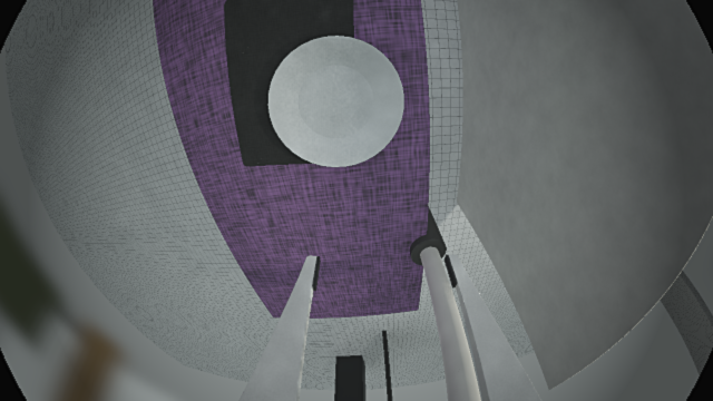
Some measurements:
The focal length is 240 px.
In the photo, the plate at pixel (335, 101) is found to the left of the gripper.
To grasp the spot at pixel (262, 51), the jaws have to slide left.
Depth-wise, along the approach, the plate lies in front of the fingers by 0.317 meters.
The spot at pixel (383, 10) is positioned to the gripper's right.
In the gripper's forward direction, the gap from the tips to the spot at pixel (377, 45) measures 0.330 meters.
